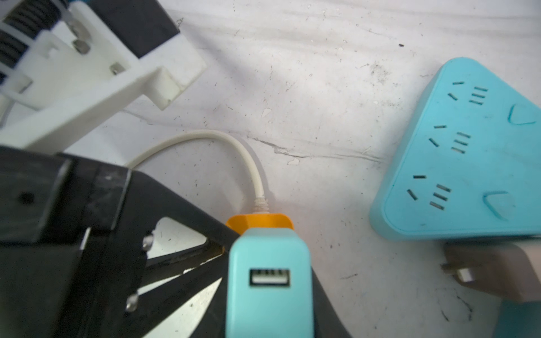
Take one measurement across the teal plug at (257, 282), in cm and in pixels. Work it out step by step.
Physical size ~ 2.5 cm
Edges: (228, 282), (311, 282)
Size in the image = 311 - 228 = 83 px
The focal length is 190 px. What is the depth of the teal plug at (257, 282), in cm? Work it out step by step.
Distance = focal length * physical size / size in the image = 190 * 2.5 / 83 = 5.7 cm
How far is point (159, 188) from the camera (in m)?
0.08
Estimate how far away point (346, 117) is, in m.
0.18
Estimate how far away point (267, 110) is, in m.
0.19
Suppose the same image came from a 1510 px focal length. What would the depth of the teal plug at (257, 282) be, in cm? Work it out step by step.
Distance = focal length * physical size / size in the image = 1510 * 2.5 / 83 = 45.5 cm
